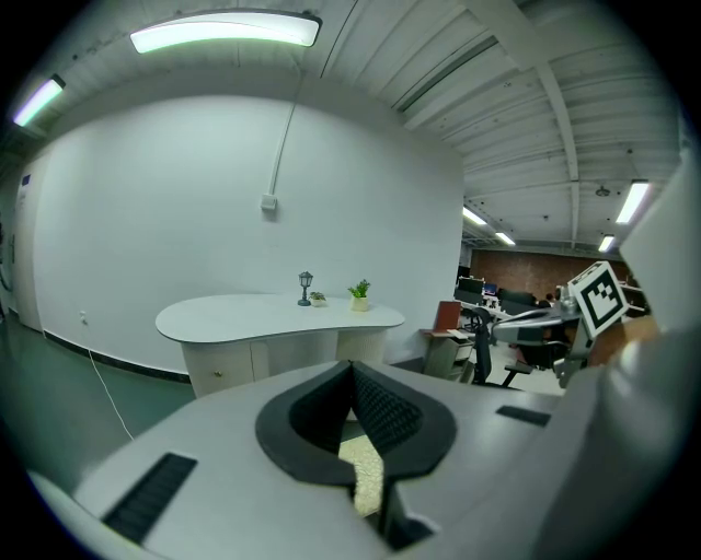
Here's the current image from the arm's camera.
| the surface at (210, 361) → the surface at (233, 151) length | 123.3 cm |
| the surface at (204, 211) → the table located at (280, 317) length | 85.8 cm |
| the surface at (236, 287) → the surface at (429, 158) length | 217.4 cm |
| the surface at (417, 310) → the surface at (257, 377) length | 151.0 cm |
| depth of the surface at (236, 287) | 94.4 cm |
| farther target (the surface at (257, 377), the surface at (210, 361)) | The surface at (257, 377) |
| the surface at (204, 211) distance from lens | 79.1 cm |
